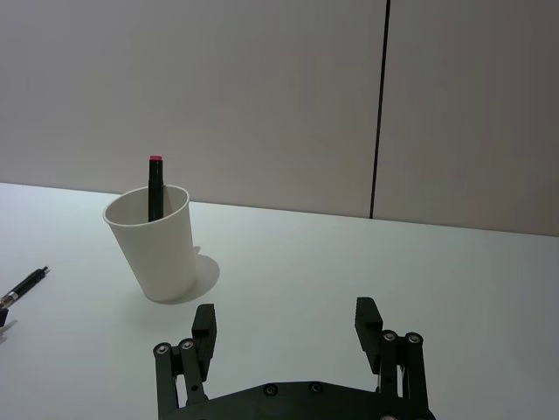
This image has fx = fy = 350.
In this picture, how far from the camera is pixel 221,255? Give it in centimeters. Approximately 47.1 cm.
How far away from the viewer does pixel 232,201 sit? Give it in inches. Roughly 23.1 in from the viewpoint.
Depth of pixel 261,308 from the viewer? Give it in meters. Looks like 0.387 m.
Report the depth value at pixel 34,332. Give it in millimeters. It's about 373 mm away.
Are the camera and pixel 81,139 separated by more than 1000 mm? no
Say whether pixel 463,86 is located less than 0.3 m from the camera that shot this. no
